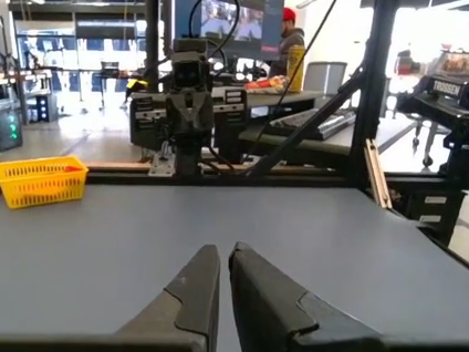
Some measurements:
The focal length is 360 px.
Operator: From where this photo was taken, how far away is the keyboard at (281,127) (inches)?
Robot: approximately 35.6in
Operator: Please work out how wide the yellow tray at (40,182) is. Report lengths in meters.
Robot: approximately 0.137m
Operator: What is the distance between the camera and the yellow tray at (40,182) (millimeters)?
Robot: approximately 610mm
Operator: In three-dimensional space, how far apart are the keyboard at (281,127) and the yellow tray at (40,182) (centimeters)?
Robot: approximately 58.9cm
